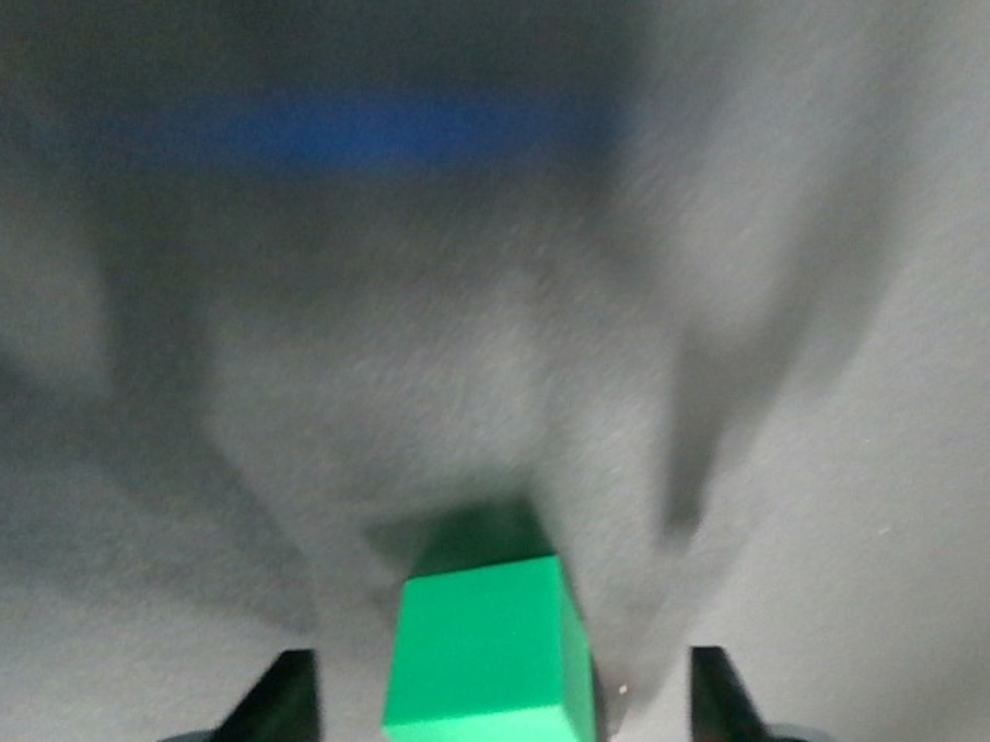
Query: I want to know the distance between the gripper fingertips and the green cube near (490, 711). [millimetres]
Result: 35 millimetres
